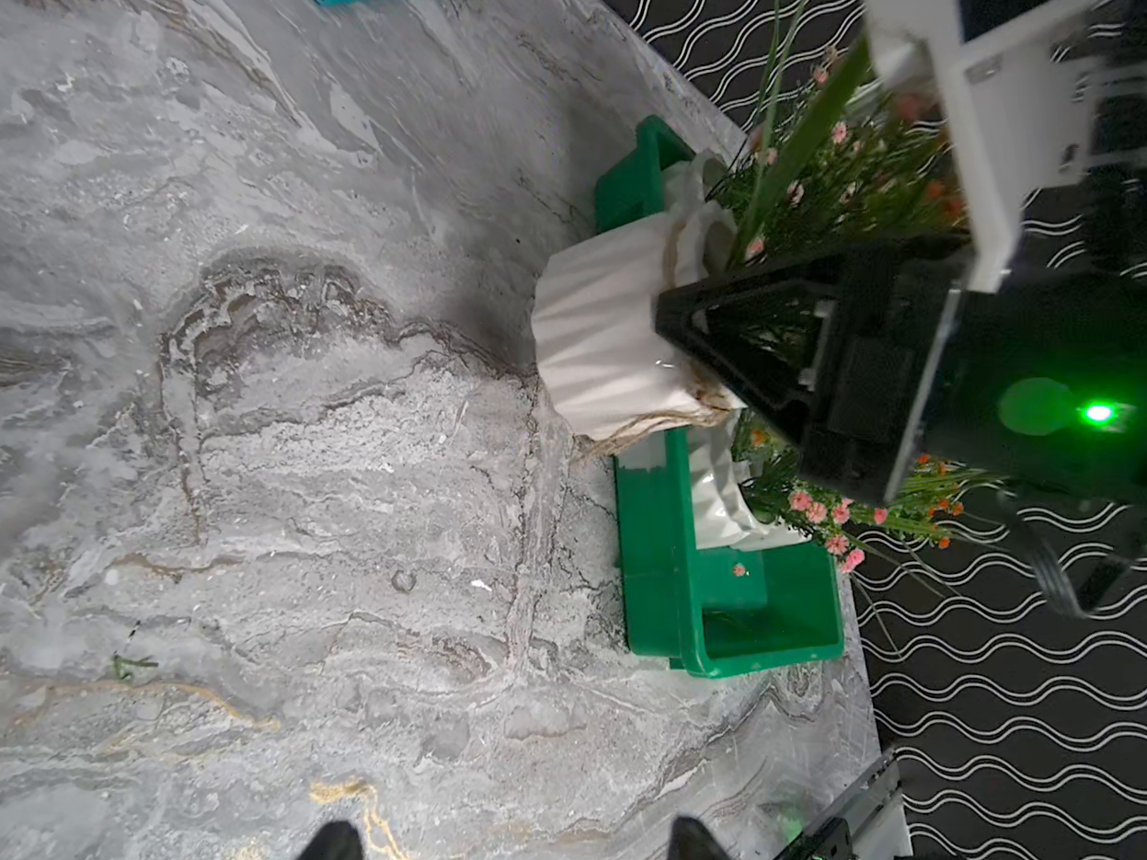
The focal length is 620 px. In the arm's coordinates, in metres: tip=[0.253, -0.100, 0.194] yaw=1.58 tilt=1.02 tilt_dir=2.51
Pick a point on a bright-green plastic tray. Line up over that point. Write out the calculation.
Bright-green plastic tray: pixel (671, 559)
Going straight down, the gripper lands at: (163, 770)
Gap right in the picture ≈ 0.267 m
Gap up in the picture ≈ 0.103 m
Picture right, in the arm's axes = (cos(yaw), sin(yaw)) = (cos(1.58), sin(1.58)) = (-0.009, 1.000)
Picture up, in the arm's axes = (-sin(yaw), cos(yaw)) = (-1.000, -0.009)
Move = gap right · picture right + gap up · picture up = 0.267 · (-0.009, 1.000) + 0.103 · (-1.000, -0.009) = (-0.105, 0.266) m
Goal = tip + move = (0.253, -0.100) + (-0.105, 0.266) = (0.148, 0.166) m
Distance to move = √((-0.105)² + 0.266²) = 0.286 m
Lined up before the move (within 0.02 m)? 0.286 ≥ 0.02, so no
